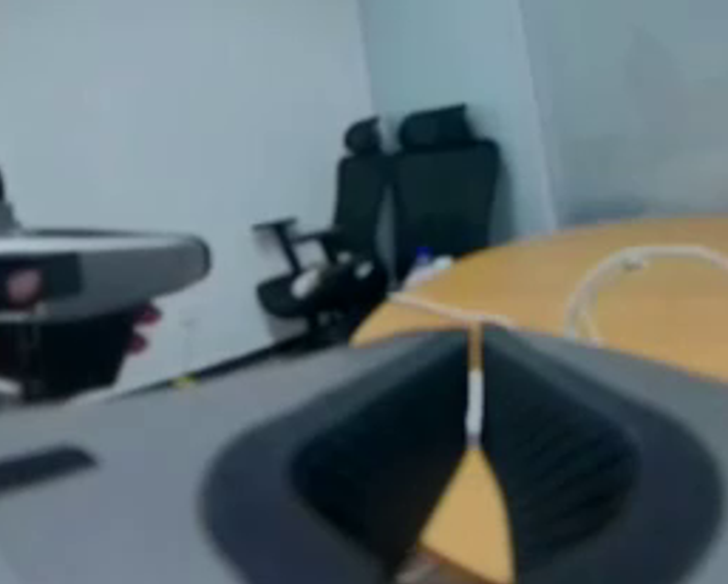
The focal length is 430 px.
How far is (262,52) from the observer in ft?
6.446

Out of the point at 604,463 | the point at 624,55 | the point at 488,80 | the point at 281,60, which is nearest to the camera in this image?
the point at 604,463

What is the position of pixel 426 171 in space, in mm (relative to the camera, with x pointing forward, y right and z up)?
(1609, 234, 458)

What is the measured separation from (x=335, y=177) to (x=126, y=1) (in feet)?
4.570

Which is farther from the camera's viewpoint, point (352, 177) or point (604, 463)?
point (352, 177)

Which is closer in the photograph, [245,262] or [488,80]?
[488,80]

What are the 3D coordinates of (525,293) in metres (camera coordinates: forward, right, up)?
(0.775, 0.294, -0.014)

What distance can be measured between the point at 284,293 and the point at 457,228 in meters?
0.877

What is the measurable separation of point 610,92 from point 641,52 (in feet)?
0.499

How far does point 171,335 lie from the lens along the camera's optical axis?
86.71 inches

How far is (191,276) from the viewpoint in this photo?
0.210 metres

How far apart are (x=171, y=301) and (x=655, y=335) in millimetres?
2105

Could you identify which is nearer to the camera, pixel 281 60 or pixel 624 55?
pixel 624 55

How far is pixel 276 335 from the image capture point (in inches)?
95.43

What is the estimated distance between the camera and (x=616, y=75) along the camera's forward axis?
92.5 cm

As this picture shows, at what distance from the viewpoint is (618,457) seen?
0.070m

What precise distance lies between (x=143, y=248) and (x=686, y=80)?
1153 millimetres

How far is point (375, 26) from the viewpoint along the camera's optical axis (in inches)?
73.49

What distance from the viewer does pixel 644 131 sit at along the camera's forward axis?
3.055 feet

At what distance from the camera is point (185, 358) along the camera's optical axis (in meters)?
2.263

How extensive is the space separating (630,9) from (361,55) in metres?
1.644

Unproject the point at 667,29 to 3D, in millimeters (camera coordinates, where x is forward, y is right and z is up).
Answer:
(738, 751, 608)

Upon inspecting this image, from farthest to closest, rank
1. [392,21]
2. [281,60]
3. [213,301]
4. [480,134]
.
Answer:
[213,301]
[281,60]
[392,21]
[480,134]
